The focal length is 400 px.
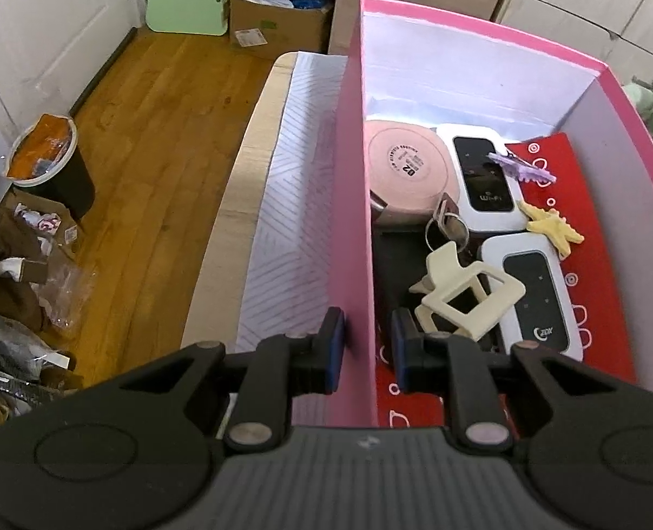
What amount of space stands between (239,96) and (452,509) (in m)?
1.389

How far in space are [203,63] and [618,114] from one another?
144.0cm

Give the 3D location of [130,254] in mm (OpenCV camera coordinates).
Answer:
(-527, -16, 997)

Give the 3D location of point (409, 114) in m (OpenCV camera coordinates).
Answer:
(0.064, -0.117, 0.295)

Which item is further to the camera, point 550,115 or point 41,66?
point 41,66

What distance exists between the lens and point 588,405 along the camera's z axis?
0.059 meters

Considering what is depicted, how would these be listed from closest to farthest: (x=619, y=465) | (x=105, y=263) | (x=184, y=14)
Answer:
(x=619, y=465) < (x=105, y=263) < (x=184, y=14)

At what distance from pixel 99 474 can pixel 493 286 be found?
201mm

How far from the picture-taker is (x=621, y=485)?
41mm

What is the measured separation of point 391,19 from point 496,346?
0.220 m

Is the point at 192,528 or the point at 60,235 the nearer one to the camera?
the point at 192,528

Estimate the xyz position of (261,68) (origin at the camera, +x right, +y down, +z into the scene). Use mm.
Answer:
(-249, -705, 1333)

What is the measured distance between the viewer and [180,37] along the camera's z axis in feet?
4.552

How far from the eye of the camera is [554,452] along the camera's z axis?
51 millimetres

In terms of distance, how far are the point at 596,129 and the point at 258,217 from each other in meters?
0.266

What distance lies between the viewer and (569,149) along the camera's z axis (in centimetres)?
27.7

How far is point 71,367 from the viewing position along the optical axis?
0.852 metres

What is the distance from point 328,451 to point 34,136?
41.15 inches

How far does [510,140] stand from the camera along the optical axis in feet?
1.008

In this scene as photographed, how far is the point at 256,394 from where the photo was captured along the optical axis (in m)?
0.075

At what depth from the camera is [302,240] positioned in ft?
0.841

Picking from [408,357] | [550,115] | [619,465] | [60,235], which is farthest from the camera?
[60,235]

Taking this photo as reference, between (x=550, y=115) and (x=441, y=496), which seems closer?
(x=441, y=496)
